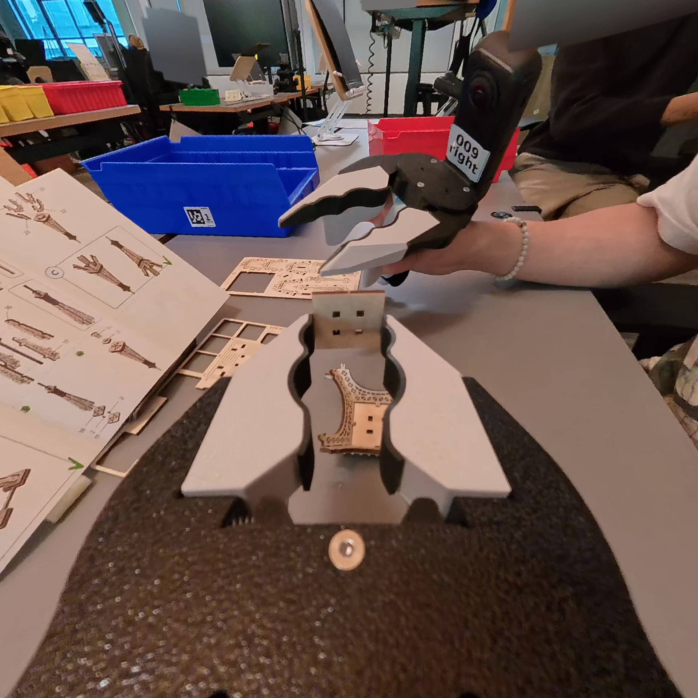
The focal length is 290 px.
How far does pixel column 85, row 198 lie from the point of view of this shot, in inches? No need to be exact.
About 10 inches
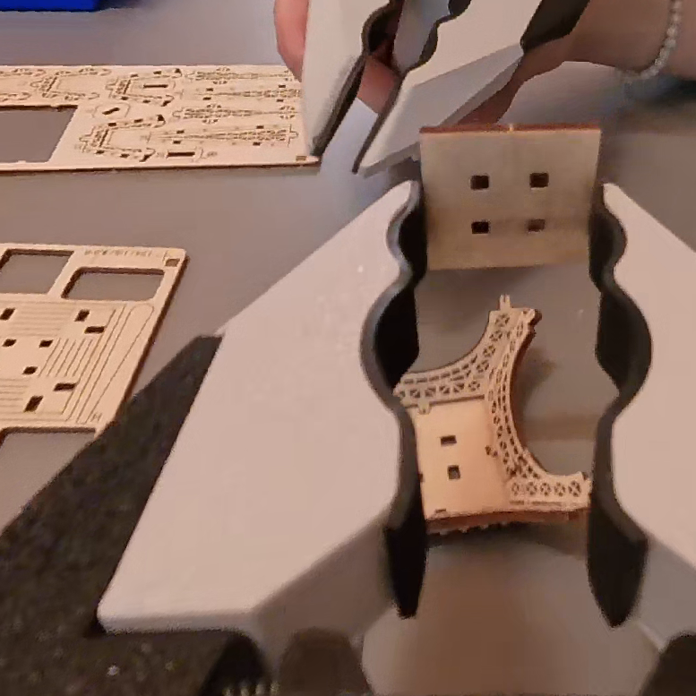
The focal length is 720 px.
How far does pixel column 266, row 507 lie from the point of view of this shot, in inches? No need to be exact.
About 3 inches
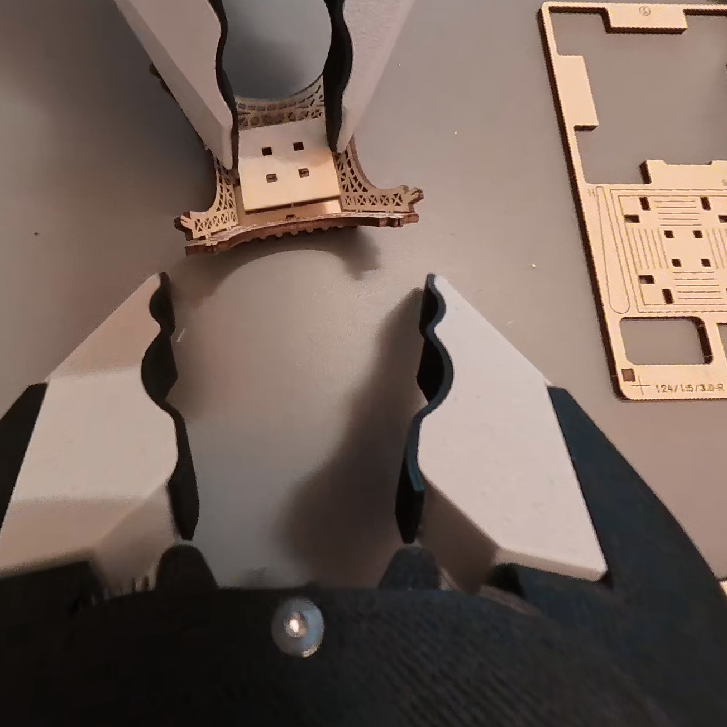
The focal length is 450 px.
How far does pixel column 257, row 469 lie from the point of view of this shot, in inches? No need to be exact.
About 6 inches
